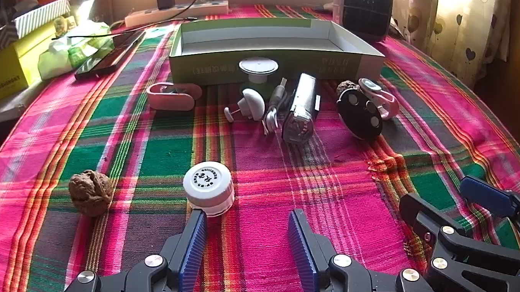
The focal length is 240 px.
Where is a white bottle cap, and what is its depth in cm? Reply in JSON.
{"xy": [206, 183], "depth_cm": 12.3}
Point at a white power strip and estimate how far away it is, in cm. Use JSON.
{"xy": [151, 15], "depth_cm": 45.5}
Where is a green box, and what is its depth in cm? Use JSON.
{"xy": [200, 43], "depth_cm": 31.5}
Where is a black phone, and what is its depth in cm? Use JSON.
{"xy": [115, 50], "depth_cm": 30.9}
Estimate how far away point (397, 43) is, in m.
0.42
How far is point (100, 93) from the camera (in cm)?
23.3
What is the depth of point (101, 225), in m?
0.12
